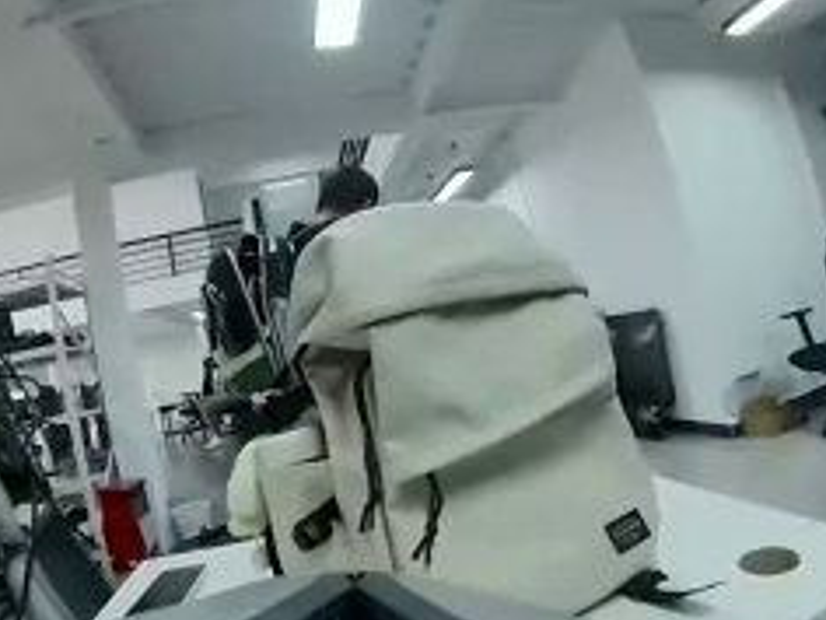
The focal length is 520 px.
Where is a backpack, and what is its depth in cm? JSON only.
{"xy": [488, 467], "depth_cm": 43.8}
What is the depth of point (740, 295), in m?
2.875
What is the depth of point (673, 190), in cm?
296.5
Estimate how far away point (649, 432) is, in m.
3.216
